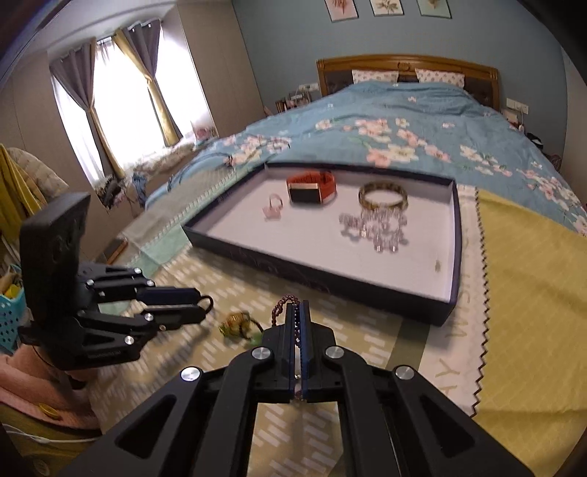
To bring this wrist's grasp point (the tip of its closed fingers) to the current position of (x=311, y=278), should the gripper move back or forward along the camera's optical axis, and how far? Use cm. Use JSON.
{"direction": "forward", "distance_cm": 5.0}

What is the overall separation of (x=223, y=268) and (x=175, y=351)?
0.10 m

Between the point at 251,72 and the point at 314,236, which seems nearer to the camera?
the point at 314,236

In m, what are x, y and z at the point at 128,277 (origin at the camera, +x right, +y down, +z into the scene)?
(-0.163, 0.023, 0.178)

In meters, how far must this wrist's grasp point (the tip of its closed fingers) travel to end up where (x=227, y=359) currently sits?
0.08

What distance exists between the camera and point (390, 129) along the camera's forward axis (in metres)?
0.64

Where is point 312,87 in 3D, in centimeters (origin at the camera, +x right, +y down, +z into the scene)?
(19.4, -186.1, 200.3)

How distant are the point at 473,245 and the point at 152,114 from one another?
9.177 feet

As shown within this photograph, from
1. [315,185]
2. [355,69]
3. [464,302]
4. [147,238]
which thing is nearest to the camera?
[464,302]

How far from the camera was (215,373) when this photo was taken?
7.2 cm

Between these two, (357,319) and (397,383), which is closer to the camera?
(397,383)

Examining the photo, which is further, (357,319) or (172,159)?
(172,159)

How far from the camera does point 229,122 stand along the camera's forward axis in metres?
2.22

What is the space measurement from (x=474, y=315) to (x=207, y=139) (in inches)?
107.01

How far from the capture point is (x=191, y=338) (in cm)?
17.9

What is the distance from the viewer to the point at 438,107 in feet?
3.28

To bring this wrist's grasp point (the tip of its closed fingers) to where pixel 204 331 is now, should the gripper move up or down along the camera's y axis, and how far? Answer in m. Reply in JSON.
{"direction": "down", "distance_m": 0.033}

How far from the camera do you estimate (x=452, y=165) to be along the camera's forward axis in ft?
1.44

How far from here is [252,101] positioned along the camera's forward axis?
234.5 cm

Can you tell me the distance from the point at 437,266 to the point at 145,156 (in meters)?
2.69

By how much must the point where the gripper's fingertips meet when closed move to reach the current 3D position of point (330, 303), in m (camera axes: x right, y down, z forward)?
(0.027, 0.004, 0.049)

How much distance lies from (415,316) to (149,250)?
35.9 cm

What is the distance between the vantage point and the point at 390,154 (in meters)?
0.49

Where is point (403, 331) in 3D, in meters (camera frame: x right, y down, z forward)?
(0.079, 0.056, 0.144)

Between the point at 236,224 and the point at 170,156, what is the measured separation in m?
2.14

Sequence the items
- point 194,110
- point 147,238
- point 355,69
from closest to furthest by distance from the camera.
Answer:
point 147,238 → point 355,69 → point 194,110

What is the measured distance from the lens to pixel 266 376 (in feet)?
0.23
